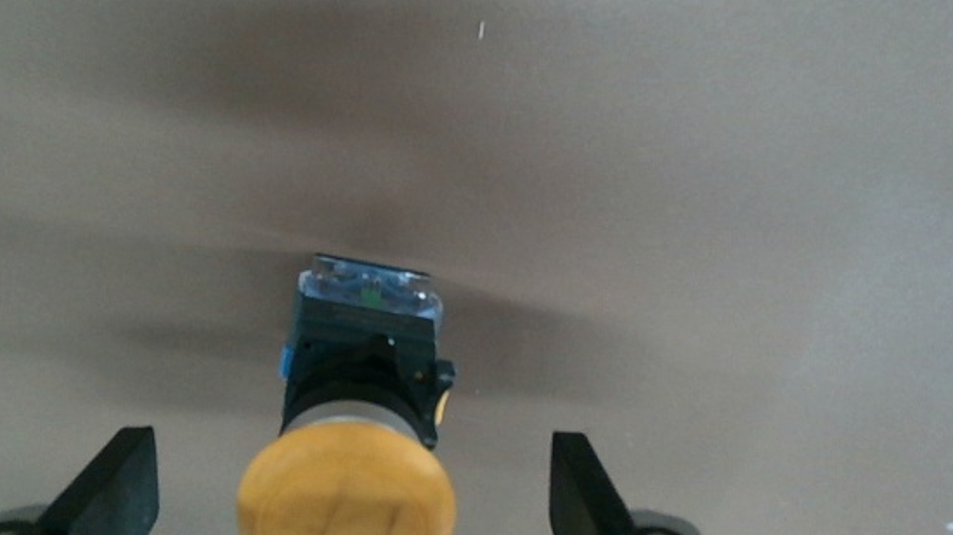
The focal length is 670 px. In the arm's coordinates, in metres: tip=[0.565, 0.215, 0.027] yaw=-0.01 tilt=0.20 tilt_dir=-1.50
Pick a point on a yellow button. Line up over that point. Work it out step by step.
Yellow button: pixel (343, 501)
Spot straight below the gripper: (360, 449)
Offset right in the image ≈ 0.000 m
Offset up in the image ≈ 0.025 m (as if seen from straight overhead; perspective puts the point's pixel below the landing spot)
Image right, in the arm's axes = (cos(yaw), sin(yaw)) = (cos(-0.01), sin(-0.01)) = (1.000, -0.010)
Image up, in the arm's axes = (-sin(yaw), cos(yaw)) = (0.010, 1.000)
Move = offset right × image right + offset up × image up = 0.000 × (1.000, -0.010) + 0.025 × (0.010, 1.000) = (0.000, 0.025) m
Target = tip + move = (0.565, 0.215) + (0.000, 0.025) = (0.565, 0.240) m
Length of the move = √(0.000² + 0.025²) = 0.025 m
Lined up before the move (within 0.02 m)? 0.025 ≥ 0.02, so no
